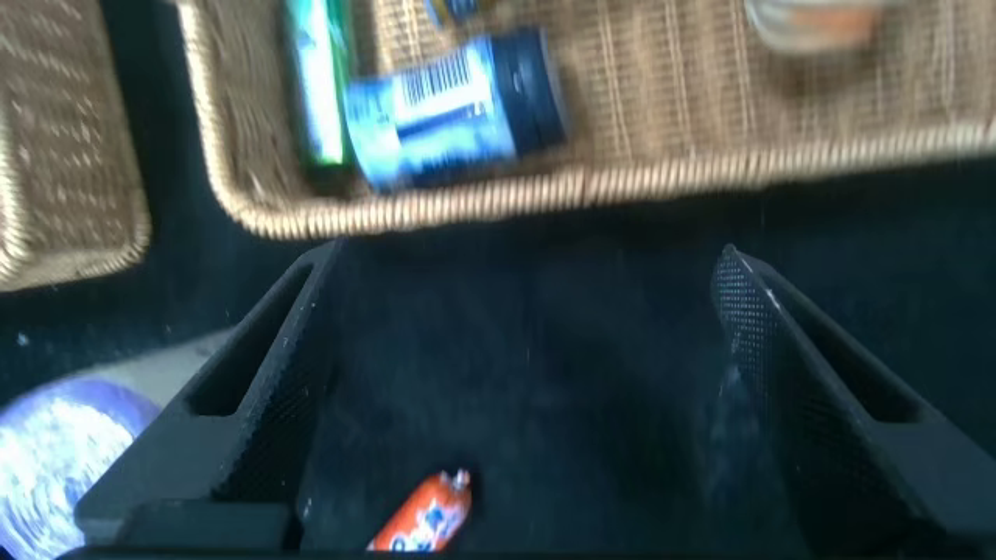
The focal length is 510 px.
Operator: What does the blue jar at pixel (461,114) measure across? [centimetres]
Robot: 4.1 cm.
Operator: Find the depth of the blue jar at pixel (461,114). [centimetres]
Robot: 18.5 cm.
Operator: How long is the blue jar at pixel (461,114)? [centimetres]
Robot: 7.9 cm.
